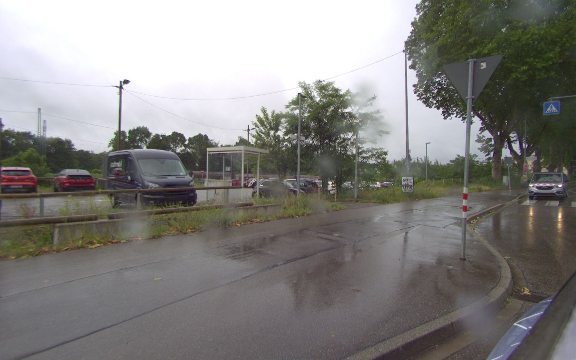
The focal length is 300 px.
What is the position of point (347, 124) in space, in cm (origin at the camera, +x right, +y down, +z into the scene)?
(376, -301, 1773)

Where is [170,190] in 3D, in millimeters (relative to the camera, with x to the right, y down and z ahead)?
(-3771, 426, 9877)

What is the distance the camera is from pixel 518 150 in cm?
4011

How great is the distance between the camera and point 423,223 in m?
8.32

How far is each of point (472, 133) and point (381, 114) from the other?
39.8 ft

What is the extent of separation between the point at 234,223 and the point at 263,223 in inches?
34.2

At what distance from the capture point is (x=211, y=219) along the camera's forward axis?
282 inches

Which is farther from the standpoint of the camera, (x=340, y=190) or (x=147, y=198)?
(x=340, y=190)

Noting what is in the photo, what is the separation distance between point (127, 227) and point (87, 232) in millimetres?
729

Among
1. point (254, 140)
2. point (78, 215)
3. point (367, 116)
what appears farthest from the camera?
point (254, 140)

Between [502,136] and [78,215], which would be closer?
[78,215]

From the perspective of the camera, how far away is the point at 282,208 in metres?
10.2

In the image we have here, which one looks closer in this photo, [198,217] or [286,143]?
[198,217]

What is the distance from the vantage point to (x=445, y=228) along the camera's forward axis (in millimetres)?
7661

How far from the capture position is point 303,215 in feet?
30.7

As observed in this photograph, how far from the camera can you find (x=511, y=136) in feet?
131

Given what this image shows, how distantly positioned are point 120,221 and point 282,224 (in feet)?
14.4

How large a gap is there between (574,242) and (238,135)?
46.6 ft

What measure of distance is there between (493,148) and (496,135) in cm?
143

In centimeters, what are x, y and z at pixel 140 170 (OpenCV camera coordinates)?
(-573, -25, 1185)

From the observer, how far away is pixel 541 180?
764 inches

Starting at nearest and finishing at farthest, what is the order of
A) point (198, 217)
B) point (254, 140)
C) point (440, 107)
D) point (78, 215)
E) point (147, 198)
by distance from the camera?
point (78, 215), point (198, 217), point (147, 198), point (254, 140), point (440, 107)

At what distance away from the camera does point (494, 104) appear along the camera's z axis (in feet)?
103
